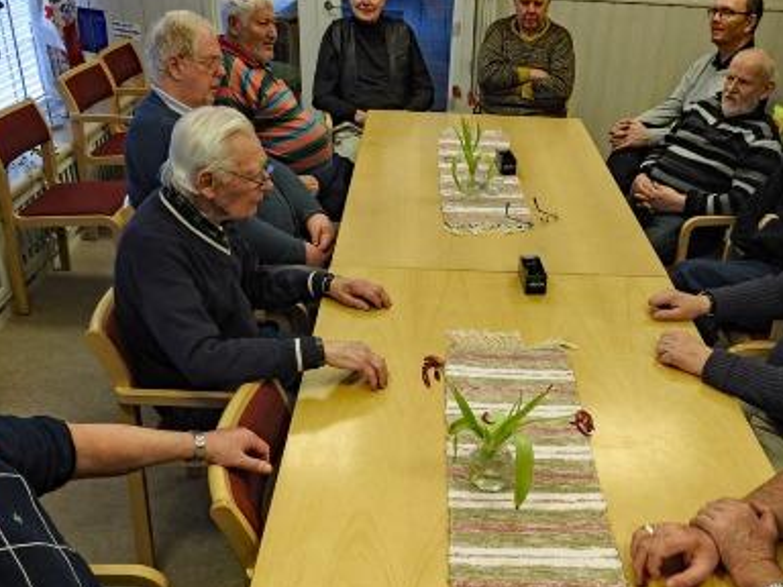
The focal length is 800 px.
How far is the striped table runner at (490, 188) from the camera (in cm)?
254.5
